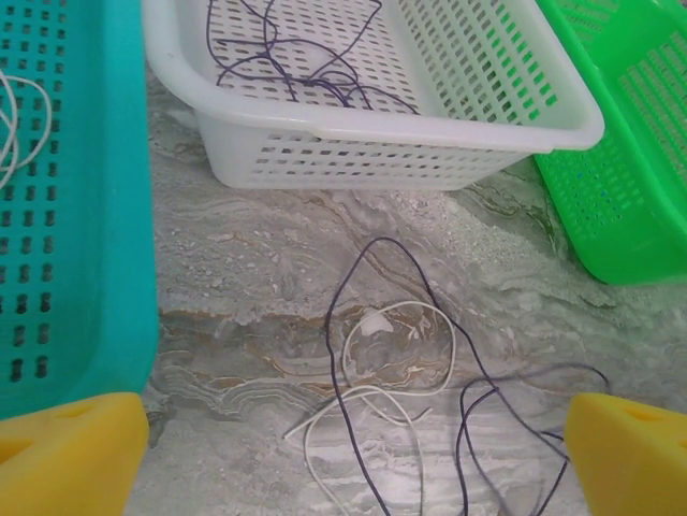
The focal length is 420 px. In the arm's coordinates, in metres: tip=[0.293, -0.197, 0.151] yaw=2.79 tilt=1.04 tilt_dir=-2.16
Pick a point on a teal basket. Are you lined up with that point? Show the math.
Teal basket: pixel (77, 266)
Spot straight below the gripper: (252, 469)
Error right in the image ≈ -0.098 m
Error up in the image ≈ 0.084 m
Image right, in the arm's axes = (cos(yaw), sin(yaw)) = (cos(2.79), sin(2.79)) = (-0.939, 0.344)
Image up, in the arm's axes = (-sin(yaw), cos(yaw)) = (-0.344, -0.939)
Move = error right * image right + error up * image up = -0.098 * (-0.939, 0.344) + 0.084 * (-0.344, -0.939) = (0.063, -0.113) m
Goal = tip + move = (0.293, -0.197) + (0.063, -0.113) = (0.356, -0.310) m
Length of the move = sqrt(0.063^2 + (-0.113)^2) = 0.129 m
Lined up (within 0.02 m)? 0.129 >= 0.02, so no
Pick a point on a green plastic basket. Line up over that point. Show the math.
Green plastic basket: pixel (618, 192)
Spot straight below the gripper: (252, 469)
Error right in the image ≈ 0.227 m
Error up in the image ≈ 0.177 m
Image right, in the arm's axes = (cos(yaw), sin(yaw)) = (cos(2.79), sin(2.79)) = (-0.939, 0.344)
Image up, in the arm's axes = (-sin(yaw), cos(yaw)) = (-0.344, -0.939)
Move = error right * image right + error up * image up = 0.227 * (-0.939, 0.344) + 0.177 * (-0.344, -0.939) = (-0.274, -0.088) m
Goal = tip + move = (0.293, -0.197) + (-0.274, -0.088) = (0.019, -0.285) m
Length of the move = sqrt((-0.274)^2 + (-0.088)^2) = 0.288 m
Lined up before moving (within 0.02 m)? 0.288 >= 0.02, so no
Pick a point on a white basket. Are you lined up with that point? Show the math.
White basket: pixel (483, 67)
Spot straight below the gripper: (252, 469)
Error right in the image ≈ 0.135 m
Error up in the image ≈ 0.281 m
Image right, in the arm's axes = (cos(yaw), sin(yaw)) = (cos(2.79), sin(2.79)) = (-0.939, 0.344)
Image up, in the arm's axes = (-sin(yaw), cos(yaw)) = (-0.344, -0.939)
Move = error right * image right + error up * image up = 0.135 * (-0.939, 0.344) + 0.281 * (-0.344, -0.939) = (-0.223, -0.217) m
Goal = tip + move = (0.293, -0.197) + (-0.223, -0.217) = (0.070, -0.414) m
Length of the move = sqrt((-0.223)^2 + (-0.217)^2) = 0.311 m
Lined up (within 0.02 m)? 0.311 >= 0.02, so no
